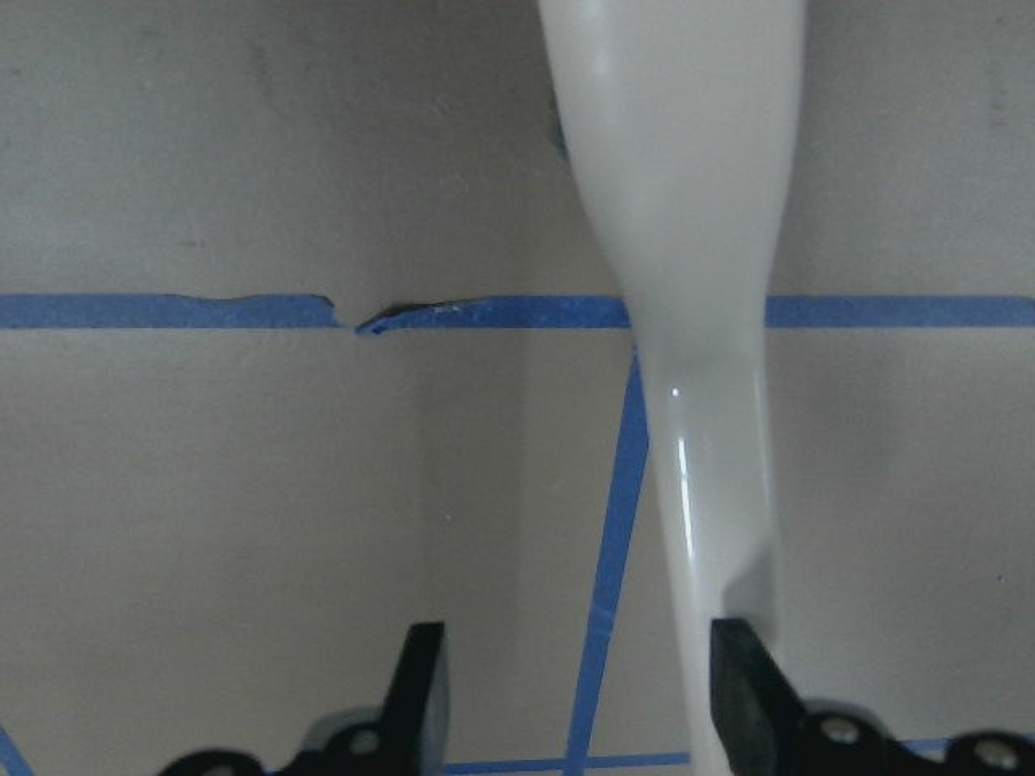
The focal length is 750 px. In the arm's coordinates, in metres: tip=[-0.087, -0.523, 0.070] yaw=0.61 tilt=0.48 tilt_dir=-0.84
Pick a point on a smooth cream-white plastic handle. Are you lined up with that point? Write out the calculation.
Smooth cream-white plastic handle: pixel (676, 89)
Where the gripper would land: (543, 444)
Gap right in the picture ≈ 0.016 m
Gap up in the picture ≈ 0.112 m
Picture right, in the arm's axes = (cos(yaw), sin(yaw)) = (cos(0.61), sin(0.61)) = (0.820, 0.573)
Picture up, in the arm's axes = (-sin(yaw), cos(yaw)) = (-0.573, 0.820)
Move = gap right * picture right + gap up * picture up = 0.016 * (0.820, 0.573) + 0.112 * (-0.573, 0.820) = (-0.051, 0.101) m
Target = tip + move = (-0.087, -0.523) + (-0.051, 0.101) = (-0.138, -0.422) m
Distance to move = sqrt((-0.051)^2 + 0.101^2) = 0.113 m
Lined up (within 0.02 m)? 0.113 >= 0.02, so no
